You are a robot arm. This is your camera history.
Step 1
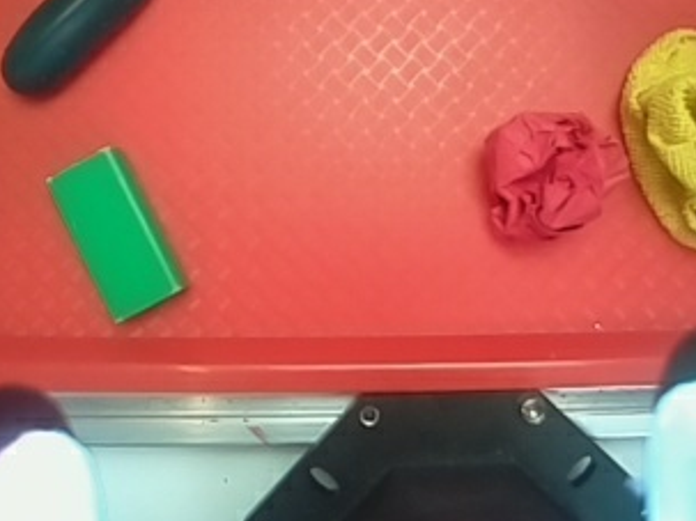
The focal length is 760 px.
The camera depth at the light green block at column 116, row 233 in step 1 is 29.5 centimeters.
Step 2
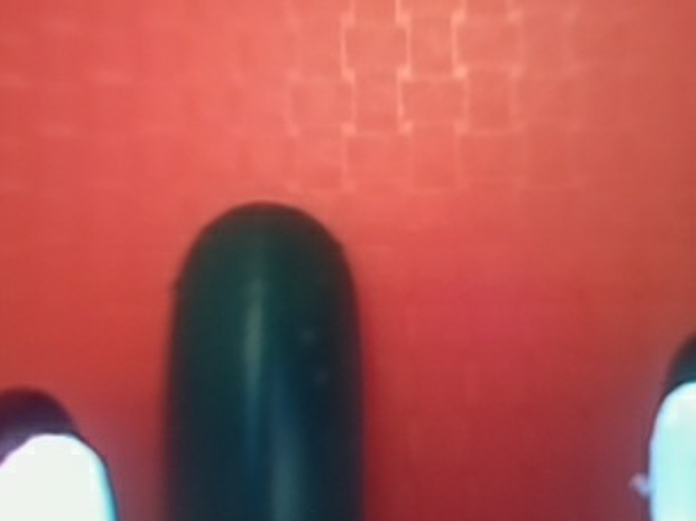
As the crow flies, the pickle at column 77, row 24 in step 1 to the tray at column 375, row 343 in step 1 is 16.9 centimeters.
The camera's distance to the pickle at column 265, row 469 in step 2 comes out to 9.4 centimeters.
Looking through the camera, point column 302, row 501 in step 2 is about 9.5 centimeters away.
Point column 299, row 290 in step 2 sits 9.6 centimeters from the camera.
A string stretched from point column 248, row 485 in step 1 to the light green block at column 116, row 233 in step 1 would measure 11.1 centimeters.
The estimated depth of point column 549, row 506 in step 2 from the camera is 11.3 centimeters.
